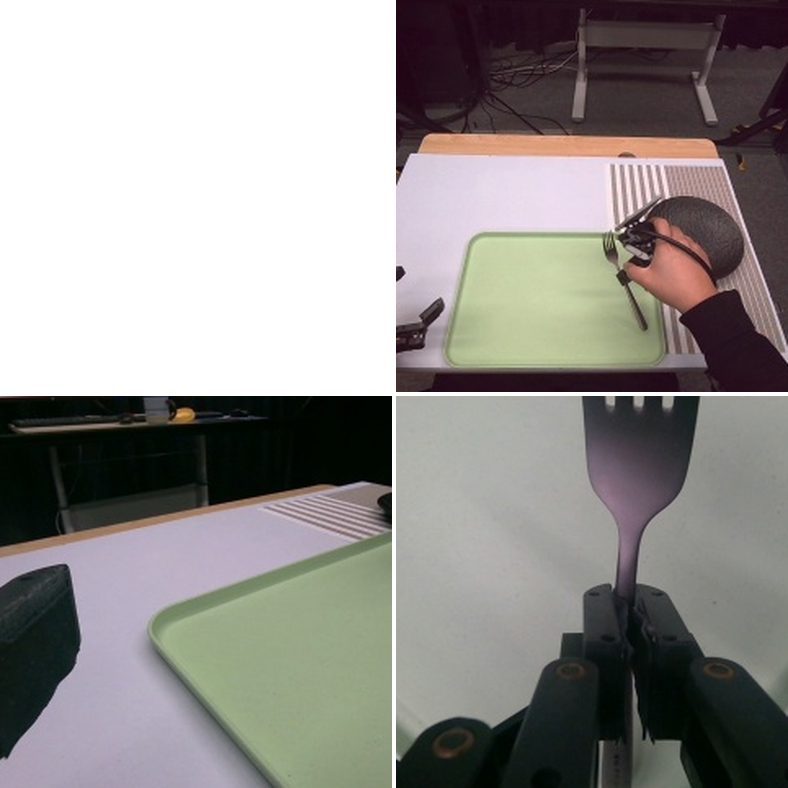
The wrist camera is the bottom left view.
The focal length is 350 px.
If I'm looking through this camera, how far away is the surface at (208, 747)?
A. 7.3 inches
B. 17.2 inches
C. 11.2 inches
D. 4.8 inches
A

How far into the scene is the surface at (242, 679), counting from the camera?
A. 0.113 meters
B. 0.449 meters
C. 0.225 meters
C

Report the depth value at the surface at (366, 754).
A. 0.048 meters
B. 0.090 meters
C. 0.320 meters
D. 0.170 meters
D

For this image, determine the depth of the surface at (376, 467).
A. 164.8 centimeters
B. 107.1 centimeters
B

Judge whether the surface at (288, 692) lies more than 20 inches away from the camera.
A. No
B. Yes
A

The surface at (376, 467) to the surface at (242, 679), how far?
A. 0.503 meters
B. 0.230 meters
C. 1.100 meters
C

